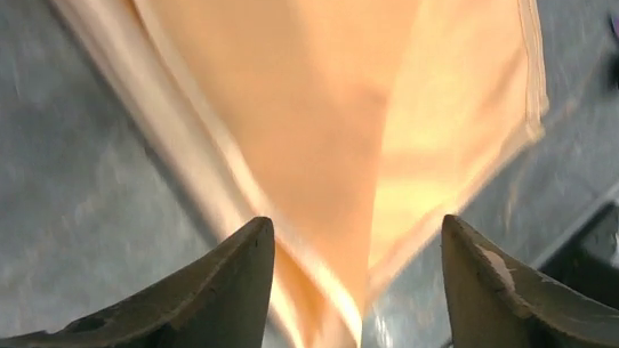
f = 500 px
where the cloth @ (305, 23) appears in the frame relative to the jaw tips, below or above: above
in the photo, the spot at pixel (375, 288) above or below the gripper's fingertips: below
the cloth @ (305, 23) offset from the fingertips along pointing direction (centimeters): 10.4
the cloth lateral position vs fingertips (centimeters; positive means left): 2.2
